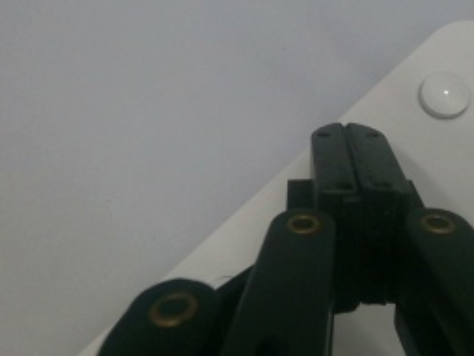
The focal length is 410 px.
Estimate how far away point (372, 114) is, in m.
0.119
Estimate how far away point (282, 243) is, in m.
0.062
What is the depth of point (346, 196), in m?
0.070
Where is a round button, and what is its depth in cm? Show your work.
Pixel: (445, 92)
Edges: (426, 78), (461, 113)
Size in pixels = √((461 − 426)² + (113 − 78)²) = 49 px
Physical size ≈ 1.4 cm
Distance = focal length × physical size / size in pixels = 410 × 1.4 / 49 = 11.7 cm
